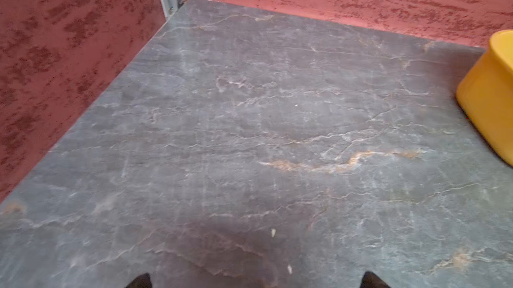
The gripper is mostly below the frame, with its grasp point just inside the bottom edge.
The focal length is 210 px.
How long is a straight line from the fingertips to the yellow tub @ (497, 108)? Looks like 304mm.
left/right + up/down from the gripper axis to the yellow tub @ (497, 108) It's 257mm right and 38mm up in the gripper's frame.
